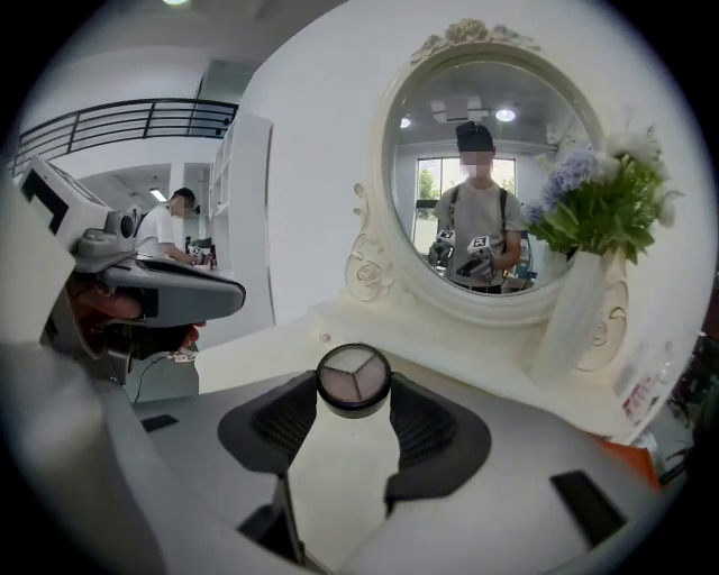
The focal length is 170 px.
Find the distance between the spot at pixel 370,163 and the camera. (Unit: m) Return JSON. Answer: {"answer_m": 0.347}
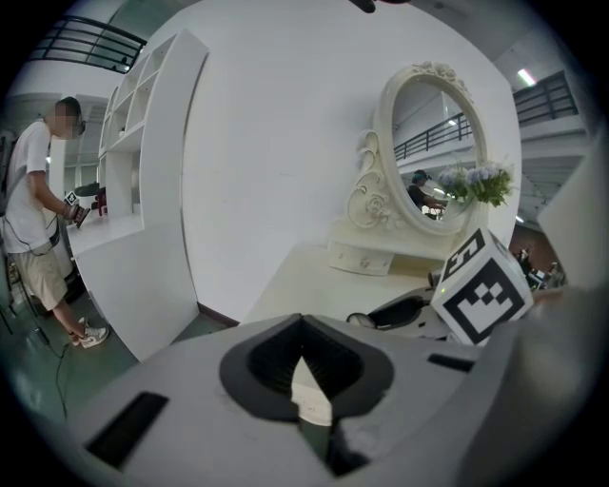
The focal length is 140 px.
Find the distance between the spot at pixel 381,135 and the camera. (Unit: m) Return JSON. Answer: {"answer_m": 0.342}
